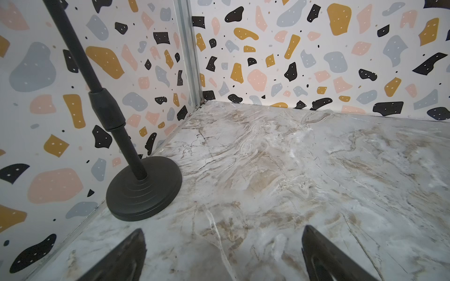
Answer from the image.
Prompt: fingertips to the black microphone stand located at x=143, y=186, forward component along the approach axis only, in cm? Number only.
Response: 13.4

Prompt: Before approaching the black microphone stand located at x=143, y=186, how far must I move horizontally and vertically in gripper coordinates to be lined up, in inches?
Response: 4.9 to the left / 3.1 down

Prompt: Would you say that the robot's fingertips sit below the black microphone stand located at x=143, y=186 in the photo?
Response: yes

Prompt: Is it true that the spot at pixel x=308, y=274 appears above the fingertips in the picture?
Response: no

